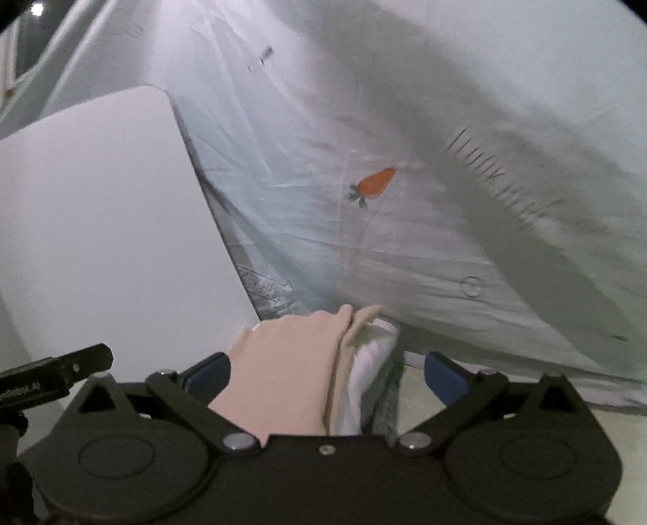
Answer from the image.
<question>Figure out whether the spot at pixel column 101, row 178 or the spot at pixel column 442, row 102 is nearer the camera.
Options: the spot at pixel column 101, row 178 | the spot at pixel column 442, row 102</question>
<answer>the spot at pixel column 442, row 102</answer>
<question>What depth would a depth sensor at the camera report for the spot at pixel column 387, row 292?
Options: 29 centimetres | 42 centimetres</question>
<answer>42 centimetres</answer>
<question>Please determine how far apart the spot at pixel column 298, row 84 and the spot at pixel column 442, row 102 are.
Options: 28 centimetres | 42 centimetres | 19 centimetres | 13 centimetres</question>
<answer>19 centimetres</answer>
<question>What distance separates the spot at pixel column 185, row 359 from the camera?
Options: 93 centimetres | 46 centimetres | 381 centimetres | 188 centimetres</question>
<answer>46 centimetres</answer>
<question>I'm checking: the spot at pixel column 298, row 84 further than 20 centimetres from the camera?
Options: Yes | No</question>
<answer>Yes</answer>
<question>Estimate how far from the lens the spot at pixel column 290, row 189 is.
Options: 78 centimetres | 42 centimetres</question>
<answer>42 centimetres</answer>
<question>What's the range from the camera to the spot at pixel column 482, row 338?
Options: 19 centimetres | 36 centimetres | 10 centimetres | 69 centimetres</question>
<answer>36 centimetres</answer>
